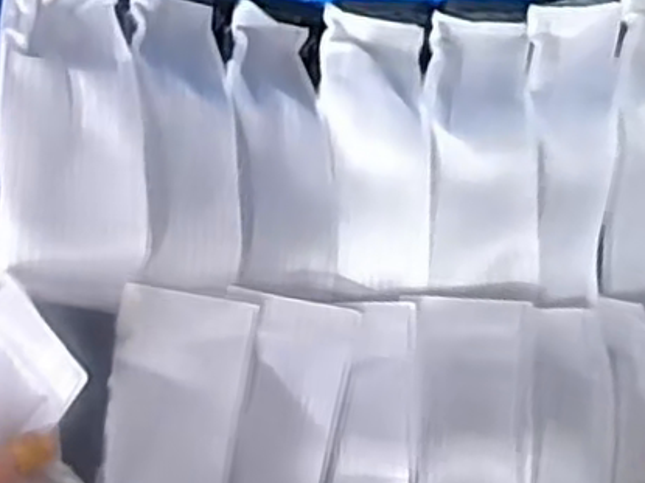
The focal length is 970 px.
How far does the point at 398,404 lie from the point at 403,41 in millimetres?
276

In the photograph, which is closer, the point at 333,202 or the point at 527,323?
the point at 527,323

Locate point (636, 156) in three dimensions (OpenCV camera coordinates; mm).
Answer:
(198, -53, 639)

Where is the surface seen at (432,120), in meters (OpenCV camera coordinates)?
(0.082, -0.090, 0.743)

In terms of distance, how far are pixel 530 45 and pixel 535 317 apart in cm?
20.0

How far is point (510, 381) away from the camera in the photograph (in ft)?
2.267

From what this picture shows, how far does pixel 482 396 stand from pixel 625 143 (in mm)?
198

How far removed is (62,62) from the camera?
0.660 metres

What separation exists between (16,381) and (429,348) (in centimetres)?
29.3

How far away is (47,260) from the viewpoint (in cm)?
63.3

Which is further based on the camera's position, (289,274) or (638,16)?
(289,274)

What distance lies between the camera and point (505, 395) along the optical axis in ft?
2.276

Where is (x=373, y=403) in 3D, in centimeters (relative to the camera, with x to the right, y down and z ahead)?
(3.8, 12.1, 72.2)

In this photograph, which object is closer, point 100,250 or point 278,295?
point 100,250

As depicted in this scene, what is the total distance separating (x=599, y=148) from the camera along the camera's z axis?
0.662m

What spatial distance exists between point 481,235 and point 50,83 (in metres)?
0.325

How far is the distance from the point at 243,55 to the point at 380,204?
0.502 feet

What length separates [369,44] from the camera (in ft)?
2.488

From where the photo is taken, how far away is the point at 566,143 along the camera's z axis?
26.94 inches

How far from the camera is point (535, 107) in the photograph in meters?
0.716

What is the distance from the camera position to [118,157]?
2.151ft
